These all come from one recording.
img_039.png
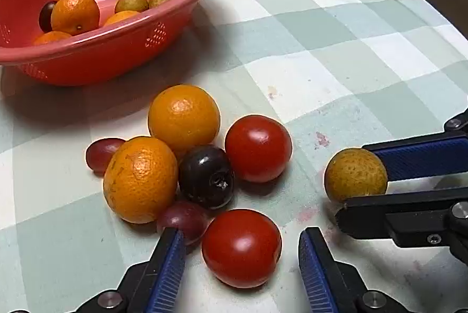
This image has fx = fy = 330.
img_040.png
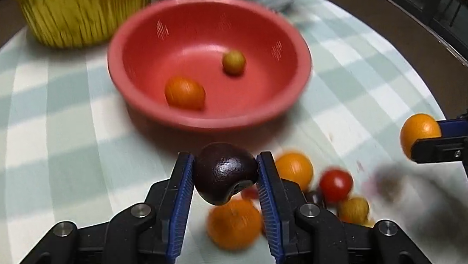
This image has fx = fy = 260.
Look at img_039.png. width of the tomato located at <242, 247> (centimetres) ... 3.1
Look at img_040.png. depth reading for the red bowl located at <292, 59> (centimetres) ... 26.0
